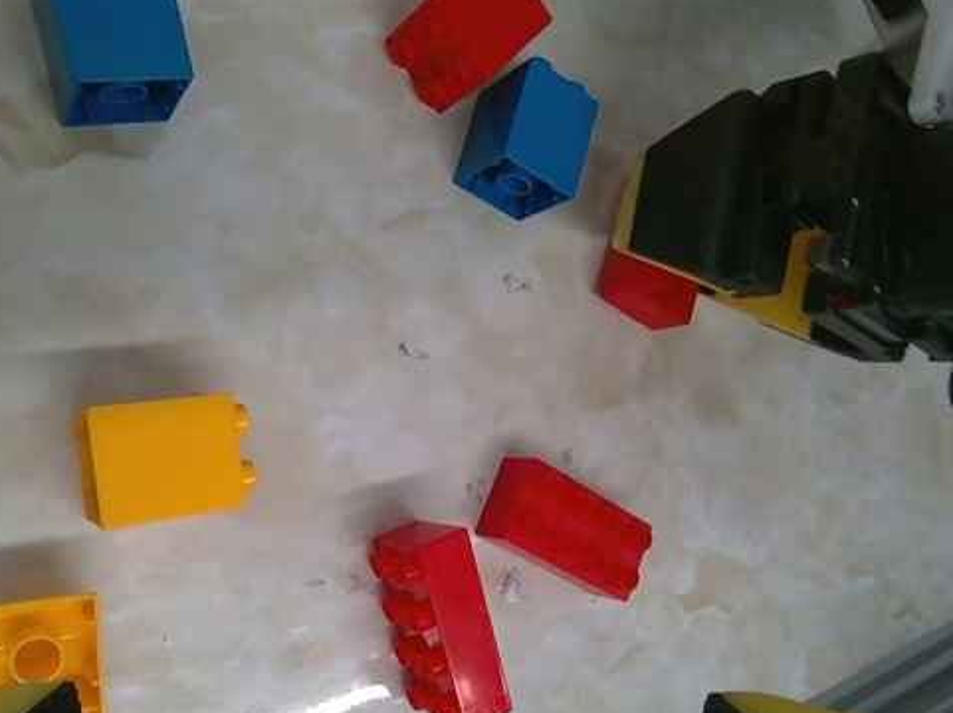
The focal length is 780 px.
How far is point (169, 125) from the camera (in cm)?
23.6
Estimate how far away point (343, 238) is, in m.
0.262
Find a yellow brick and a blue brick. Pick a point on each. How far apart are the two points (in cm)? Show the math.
Yellow brick: pixel (163, 460), depth: about 20.3 cm
Blue brick: pixel (528, 139), depth: about 25.9 cm
Difference in the image plane: about 14.9 cm
Depth difference = 25.9 - 20.3 = 5.6 cm
Distance = sqrt(difference in the image plane^2 + depth difference^2) = sqrt(14.9^2 + 5.6^2) = 15.9 cm
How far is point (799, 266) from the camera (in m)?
0.267
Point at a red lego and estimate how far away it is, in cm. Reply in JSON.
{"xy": [423, 563], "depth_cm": 24.0}
